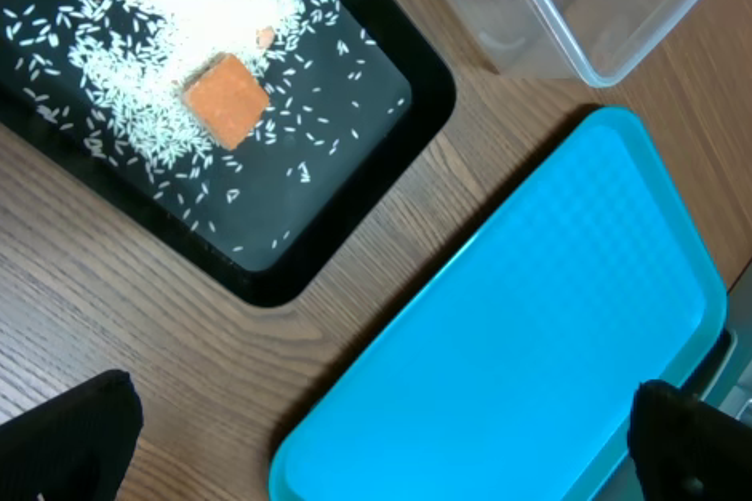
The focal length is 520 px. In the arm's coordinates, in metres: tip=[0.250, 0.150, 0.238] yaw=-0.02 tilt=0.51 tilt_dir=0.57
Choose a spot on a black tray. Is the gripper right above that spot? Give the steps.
Black tray: at (293, 218)
Spot straight below the gripper: (213, 202)
Gap right in the image ≈ 0.049 m
Gap up in the image ≈ -0.013 m
Image right, in the arm's axes = (cos(yaw), sin(yaw)) = (cos(-0.02), sin(-0.02)) = (1.000, -0.020)
Image up, in the arm's axes = (-sin(yaw), cos(yaw)) = (0.020, 1.000)
Move = gap right · image right + gap up · image up = 0.049 · (1.000, -0.020) + (-0.013) · (0.020, 1.000) = (0.049, -0.014) m
Target = tip + move = (0.250, 0.150) + (0.049, -0.014) = (0.299, 0.136) m
Distance to move = √(0.049² + (-0.014)²) = 0.051 m
Lined up (within 0.02 m)? 0.051 ≥ 0.02, so no
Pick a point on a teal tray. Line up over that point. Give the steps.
Teal tray: at (570, 309)
Spot straight below the gripper: (213, 202)
Gap right in the image ≈ 0.291 m
Gap up in the image ≈ -0.111 m
Image right, in the arm's axes = (cos(yaw), sin(yaw)) = (cos(-0.02), sin(-0.02)) = (1.000, -0.020)
Image up, in the arm's axes = (-sin(yaw), cos(yaw)) = (0.020, 1.000)
Move = gap right · image right + gap up · image up = 0.291 · (1.000, -0.020) + (-0.111) · (0.020, 1.000) = (0.289, -0.117) m
Target = tip + move = (0.250, 0.150) + (0.289, -0.117) = (0.539, 0.033) m
Distance to move = √(0.289² + (-0.117)²) = 0.312 m
Lined up to begin with (within 0.02 m)? 0.312 ≥ 0.02, so no
